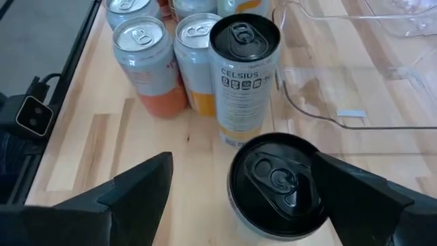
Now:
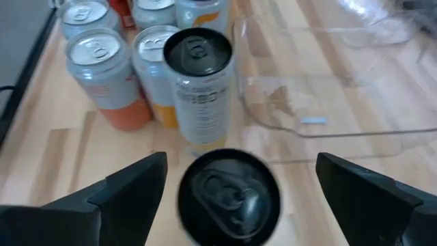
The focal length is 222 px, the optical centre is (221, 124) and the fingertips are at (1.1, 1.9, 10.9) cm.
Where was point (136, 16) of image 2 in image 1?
[177, 5]
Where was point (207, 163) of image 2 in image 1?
[255, 147]
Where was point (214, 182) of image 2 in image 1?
[265, 164]
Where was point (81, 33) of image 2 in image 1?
[126, 21]
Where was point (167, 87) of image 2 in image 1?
[207, 73]
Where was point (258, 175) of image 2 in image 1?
[307, 160]
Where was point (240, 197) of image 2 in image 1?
[291, 181]
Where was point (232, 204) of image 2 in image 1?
[284, 187]
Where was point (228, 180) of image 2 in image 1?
[279, 163]
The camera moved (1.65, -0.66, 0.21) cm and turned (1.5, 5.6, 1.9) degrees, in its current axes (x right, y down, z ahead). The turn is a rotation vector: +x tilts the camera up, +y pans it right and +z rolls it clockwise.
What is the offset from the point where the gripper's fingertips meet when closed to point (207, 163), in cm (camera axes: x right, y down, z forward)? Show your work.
Match in image 1: (255, 147)
Lens distortion: small
With the camera's turn undone = (255, 147) rotated by (-1.5, -5.6, -1.9) degrees = (234, 152)
Shift in x = 234 - 207 = 27 px
Pixels from centre = 234 - 221 = 13 px
Depth = (focal length * move right - pixels from centre * move ahead) / shift = (222 * 1.65 - 13 * 0.21) / 27 = (366.3 - 2.73) / 27 = 363.57 / 27 = 13.5 cm
Right of the camera = (x - centre x) * depth / focal length = (207 - 221) * 13.5 / 222 = -0.9 cm
Down from the camera = (y - centre y) * depth / focal length = (163 - 124) * 13.5 / 222 = 2.4 cm
Offset = (right, down, depth) - fingertips = (-0.9, 2.4, 13.5) - (1.1, 1.9, 10.9) = (-2.0, 0.5, 2.6) cm
Would closing now pinch that exact spot? no
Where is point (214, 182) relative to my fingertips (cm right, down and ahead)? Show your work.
Match in image 1: (265, 164)
Lens distortion: small
With the camera's turn undone = (265, 164) rotated by (-1.5, -5.6, -1.9) degrees = (244, 168)
Shift in x = 244 - 214 = 30 px
Pixels from centre = 244 - 221 = 23 px
Depth = (focal length * move right - pixels from centre * move ahead) / shift = (222 * 1.65 - 23 * 0.21) / 30 = (366.3 - 4.83) / 30 = 361.47 / 30 = 12.0 cm
Right of the camera = (x - centre x) * depth / focal length = (214 - 221) * 12.0 / 222 = -0.4 cm
Down from the camera = (y - centre y) * depth / focal length = (182 - 124) * 12.0 / 222 = 3.1 cm
Offset = (right, down, depth) - fingertips = (-0.4, 3.1, 12.0) - (1.1, 1.9, 10.9) = (-1.5, 1.2, 1.1) cm
Would closing now pinch that exact spot? maybe
